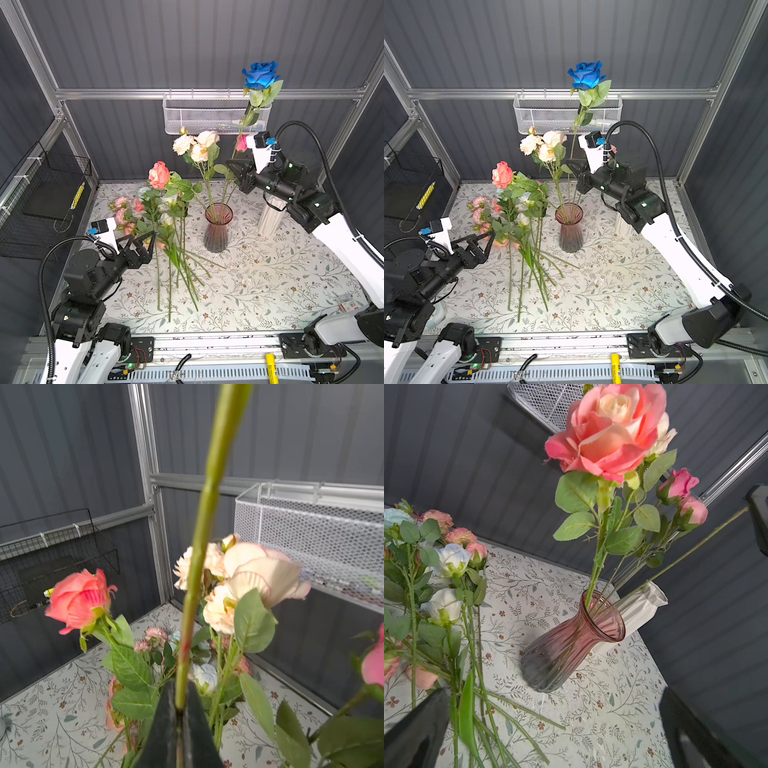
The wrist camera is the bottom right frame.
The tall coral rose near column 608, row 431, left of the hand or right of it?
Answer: right
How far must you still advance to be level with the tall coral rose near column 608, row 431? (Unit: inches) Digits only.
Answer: 4.0
